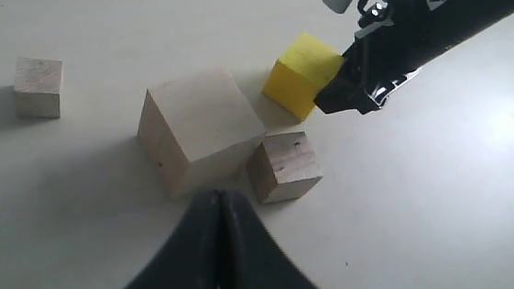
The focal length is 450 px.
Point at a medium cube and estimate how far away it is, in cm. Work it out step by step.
Location: (285, 167)
Opposite edges: (249, 178), (315, 156)
Apparent span = √((315 - 249)² + (178 - 156)²) = 70 px
Actual span ≈ 6.8 cm
Depth = focal length × actual span / apparent span = 450 × 6.8 / 70 = 43.7 cm
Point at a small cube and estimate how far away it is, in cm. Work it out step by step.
Location: (39, 87)
Opposite edges: (35, 118), (38, 59)
Apparent span = √((38 - 35)² + (118 - 59)²) = 59 px
Actual span ≈ 5.5 cm
Depth = focal length × actual span / apparent span = 450 × 5.5 / 59 = 41.9 cm
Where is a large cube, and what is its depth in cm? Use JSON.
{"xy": [200, 128], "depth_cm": 37.5}
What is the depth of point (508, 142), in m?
0.583
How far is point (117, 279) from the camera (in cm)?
36.6
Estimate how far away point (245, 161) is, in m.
0.429
